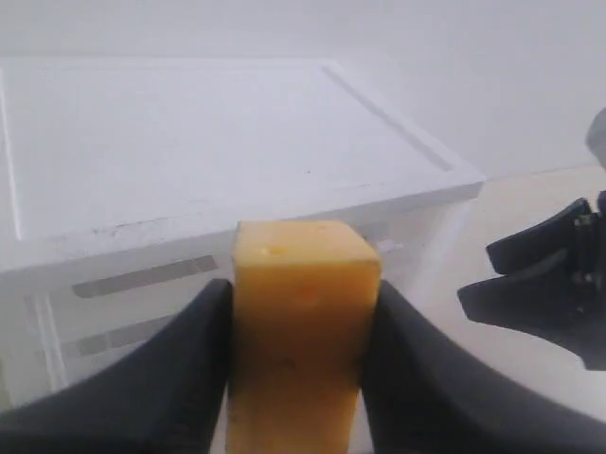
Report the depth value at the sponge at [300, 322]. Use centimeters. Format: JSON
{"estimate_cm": 10.7}

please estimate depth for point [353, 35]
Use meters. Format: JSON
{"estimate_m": 0.522}

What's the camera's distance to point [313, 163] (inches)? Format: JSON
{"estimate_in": 14.3}

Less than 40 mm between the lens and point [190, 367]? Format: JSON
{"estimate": false}

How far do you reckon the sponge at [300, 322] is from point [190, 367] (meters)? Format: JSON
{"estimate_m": 0.036}

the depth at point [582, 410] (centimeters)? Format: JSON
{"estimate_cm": 51.1}

